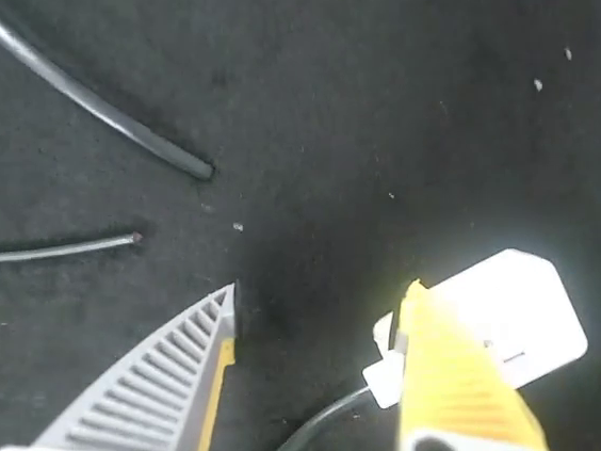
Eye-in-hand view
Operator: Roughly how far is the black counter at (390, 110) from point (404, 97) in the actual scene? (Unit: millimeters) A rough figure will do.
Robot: 5
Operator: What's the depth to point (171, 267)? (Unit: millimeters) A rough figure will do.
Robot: 136
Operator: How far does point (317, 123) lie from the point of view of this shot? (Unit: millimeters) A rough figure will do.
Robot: 138
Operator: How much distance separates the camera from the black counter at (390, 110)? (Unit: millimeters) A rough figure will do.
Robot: 141
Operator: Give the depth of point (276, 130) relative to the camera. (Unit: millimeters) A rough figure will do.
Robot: 137
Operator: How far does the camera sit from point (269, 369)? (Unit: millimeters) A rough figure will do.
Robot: 141
